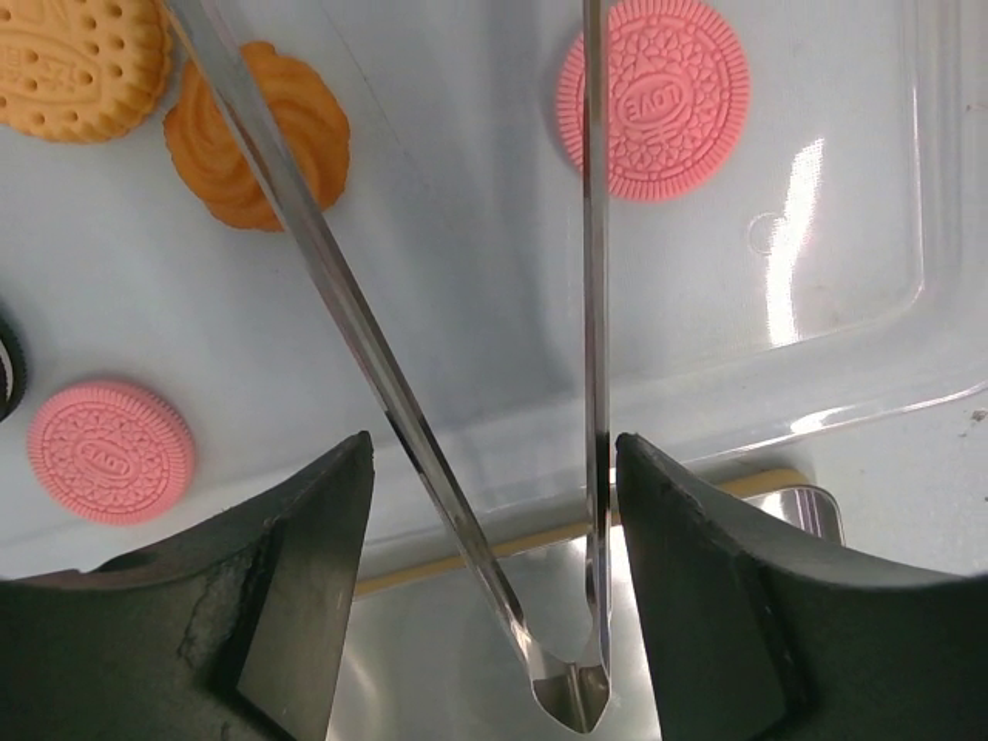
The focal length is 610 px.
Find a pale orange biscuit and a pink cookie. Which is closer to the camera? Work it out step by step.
Pale orange biscuit: at (207, 158), depth: about 13.5 cm
Pink cookie: at (111, 451), depth: about 16.8 cm
Depths: 13.5 < 16.8
Closer to the camera: pale orange biscuit
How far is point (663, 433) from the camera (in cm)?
17.8
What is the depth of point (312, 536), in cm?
10.2
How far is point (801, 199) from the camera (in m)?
0.154
